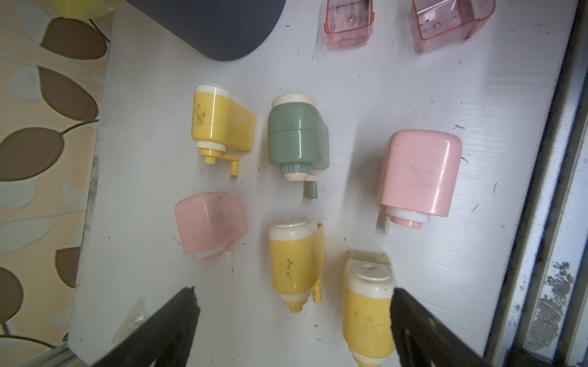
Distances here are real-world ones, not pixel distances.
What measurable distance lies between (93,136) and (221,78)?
0.36m

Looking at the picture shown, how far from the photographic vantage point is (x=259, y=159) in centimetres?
30.0

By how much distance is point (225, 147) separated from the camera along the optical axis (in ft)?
0.83

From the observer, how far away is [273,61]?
0.965 ft

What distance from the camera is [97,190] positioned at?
43.4cm

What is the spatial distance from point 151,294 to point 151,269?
0.04 m

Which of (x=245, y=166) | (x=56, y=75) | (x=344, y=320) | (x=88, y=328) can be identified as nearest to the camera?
(x=344, y=320)

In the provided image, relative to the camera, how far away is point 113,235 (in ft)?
1.35

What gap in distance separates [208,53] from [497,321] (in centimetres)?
47.0

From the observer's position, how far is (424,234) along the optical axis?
229 millimetres

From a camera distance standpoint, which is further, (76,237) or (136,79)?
(76,237)

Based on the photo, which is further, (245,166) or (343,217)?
(245,166)

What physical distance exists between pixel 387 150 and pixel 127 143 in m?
0.47

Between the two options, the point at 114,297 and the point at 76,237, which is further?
the point at 76,237

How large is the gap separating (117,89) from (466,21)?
57.8cm

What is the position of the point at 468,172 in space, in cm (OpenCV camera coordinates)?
(18.6, -1.0, 21.6)

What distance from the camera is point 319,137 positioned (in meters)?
0.21

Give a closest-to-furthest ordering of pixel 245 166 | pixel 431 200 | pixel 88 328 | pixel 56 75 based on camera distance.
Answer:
pixel 431 200 < pixel 245 166 < pixel 56 75 < pixel 88 328

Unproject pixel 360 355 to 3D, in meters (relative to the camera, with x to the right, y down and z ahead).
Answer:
(0.057, 0.137, 0.174)

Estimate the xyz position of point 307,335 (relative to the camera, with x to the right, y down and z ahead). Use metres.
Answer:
(0.019, 0.190, 0.272)

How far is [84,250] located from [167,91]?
381 millimetres

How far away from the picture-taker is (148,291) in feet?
1.23

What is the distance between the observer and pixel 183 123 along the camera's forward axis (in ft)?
1.15
